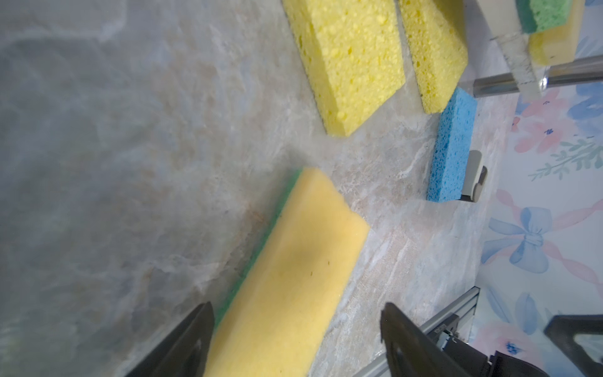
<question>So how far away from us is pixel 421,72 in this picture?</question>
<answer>19.0 cm</answer>
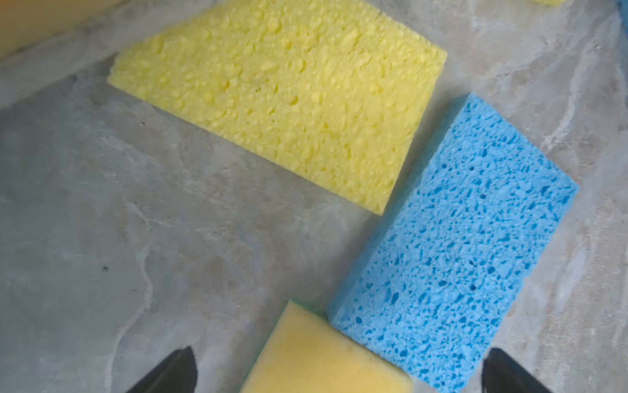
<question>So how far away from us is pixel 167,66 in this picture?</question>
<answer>12.1 cm</answer>
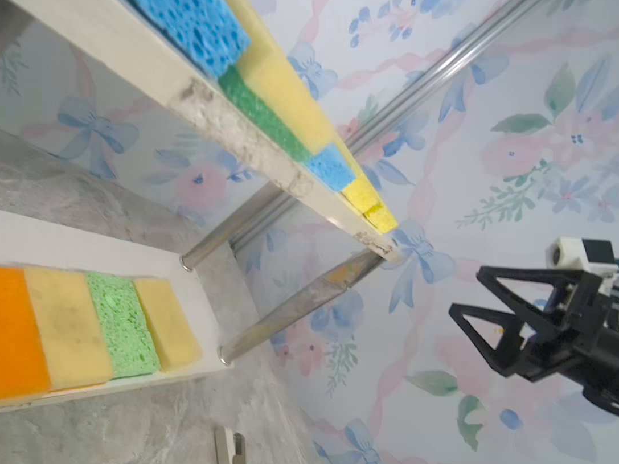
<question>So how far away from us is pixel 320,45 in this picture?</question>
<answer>74.9 cm</answer>
